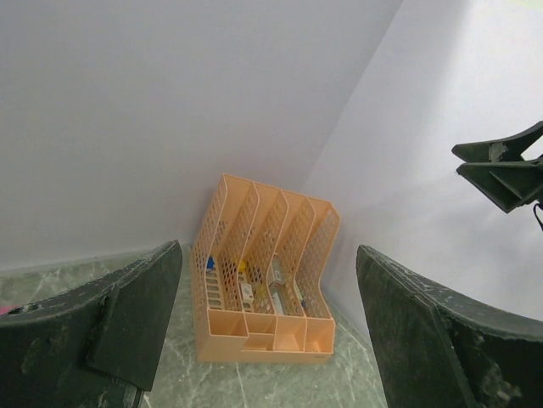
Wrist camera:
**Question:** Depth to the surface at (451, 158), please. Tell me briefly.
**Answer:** 80.2 cm from the camera.

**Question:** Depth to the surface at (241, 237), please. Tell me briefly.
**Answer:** 89.0 cm from the camera.

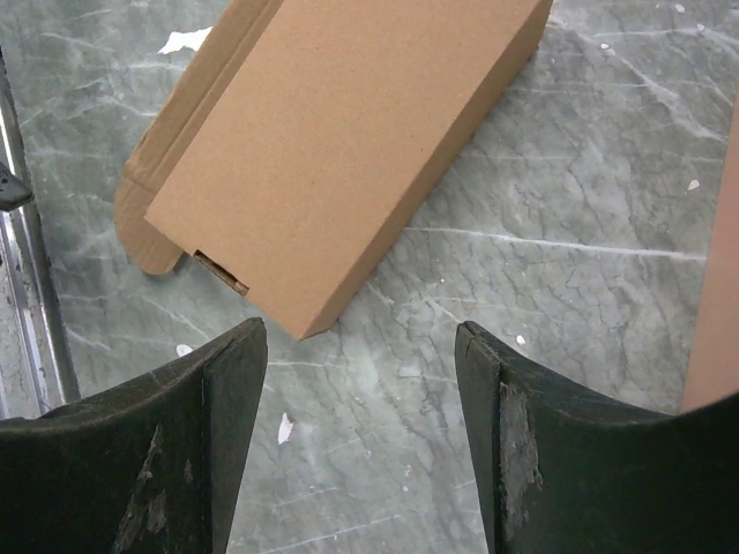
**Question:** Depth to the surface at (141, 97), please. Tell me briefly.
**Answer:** 26.1 cm from the camera.

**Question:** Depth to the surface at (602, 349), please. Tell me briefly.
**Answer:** 21.6 cm from the camera.

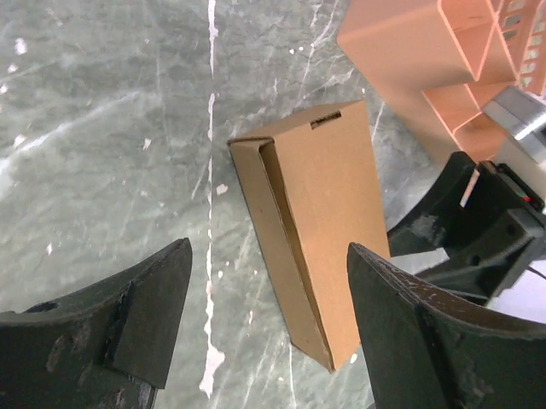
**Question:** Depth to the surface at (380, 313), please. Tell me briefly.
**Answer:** 10.3 cm from the camera.

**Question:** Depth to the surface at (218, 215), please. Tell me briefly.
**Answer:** 23.1 cm from the camera.

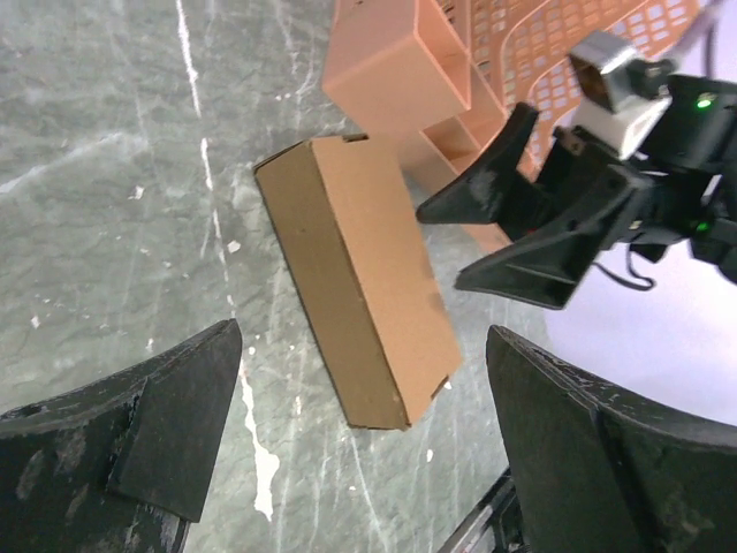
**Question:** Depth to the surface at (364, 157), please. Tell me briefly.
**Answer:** 28.7 cm from the camera.

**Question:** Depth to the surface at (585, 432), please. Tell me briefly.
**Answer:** 7.9 cm from the camera.

